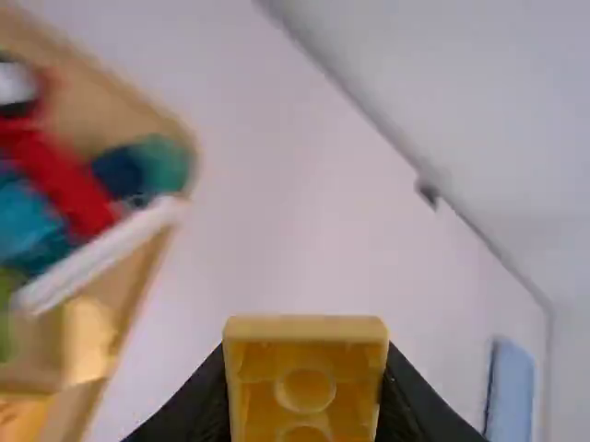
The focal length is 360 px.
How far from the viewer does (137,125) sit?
25.1cm

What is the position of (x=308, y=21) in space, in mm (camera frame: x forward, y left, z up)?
(374, -6, 212)

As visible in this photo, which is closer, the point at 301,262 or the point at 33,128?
the point at 33,128

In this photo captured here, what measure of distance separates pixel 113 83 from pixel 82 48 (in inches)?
1.00

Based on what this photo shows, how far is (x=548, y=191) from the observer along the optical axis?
1.694 feet

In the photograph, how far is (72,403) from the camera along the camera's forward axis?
221mm

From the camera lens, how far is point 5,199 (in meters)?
0.182

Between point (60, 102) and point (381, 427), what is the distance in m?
0.249

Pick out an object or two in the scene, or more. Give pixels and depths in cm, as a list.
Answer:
- yellow block (306, 358): 6.9 cm

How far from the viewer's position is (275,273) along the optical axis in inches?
13.38

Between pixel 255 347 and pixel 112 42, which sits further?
pixel 112 42

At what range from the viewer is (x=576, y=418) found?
36.69 inches

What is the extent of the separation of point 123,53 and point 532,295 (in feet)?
3.304

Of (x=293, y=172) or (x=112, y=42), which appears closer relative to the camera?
(x=112, y=42)

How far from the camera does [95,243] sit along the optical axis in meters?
0.199

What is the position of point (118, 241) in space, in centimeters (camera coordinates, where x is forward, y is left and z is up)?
(20.4, 10.5, -1.0)

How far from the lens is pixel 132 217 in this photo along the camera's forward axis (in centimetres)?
21.4

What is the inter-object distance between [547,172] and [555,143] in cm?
6.4
